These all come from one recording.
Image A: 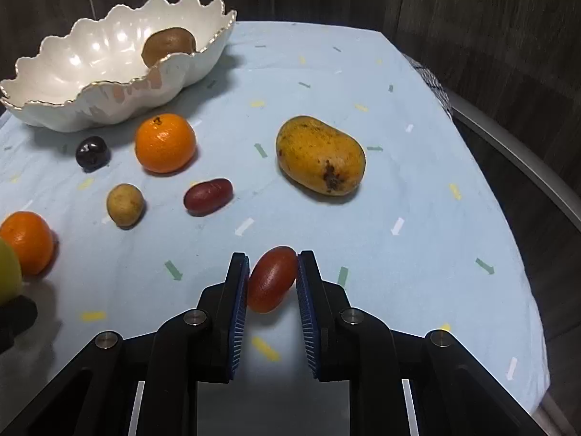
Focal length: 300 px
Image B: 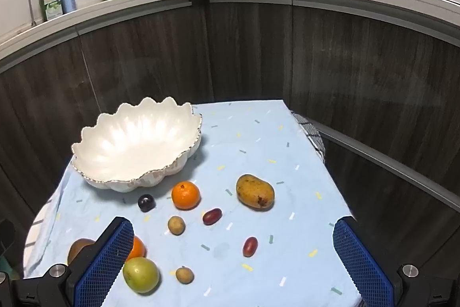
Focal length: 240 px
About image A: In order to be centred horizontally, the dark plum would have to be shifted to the right.
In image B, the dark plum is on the left.
